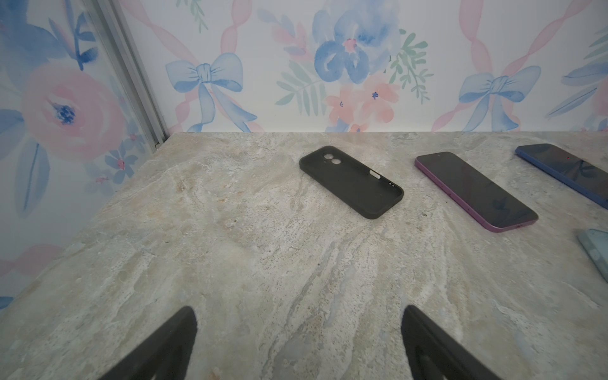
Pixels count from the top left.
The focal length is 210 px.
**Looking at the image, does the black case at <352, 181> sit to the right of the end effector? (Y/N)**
Y

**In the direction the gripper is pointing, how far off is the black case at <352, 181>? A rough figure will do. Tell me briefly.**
22 centimeters in the pointing direction.

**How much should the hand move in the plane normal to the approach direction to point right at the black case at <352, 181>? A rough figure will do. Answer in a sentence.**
Move 8 centimeters to the right and 3 centimeters down.

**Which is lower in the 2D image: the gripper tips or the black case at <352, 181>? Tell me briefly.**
The gripper tips are lower in the 2D image.

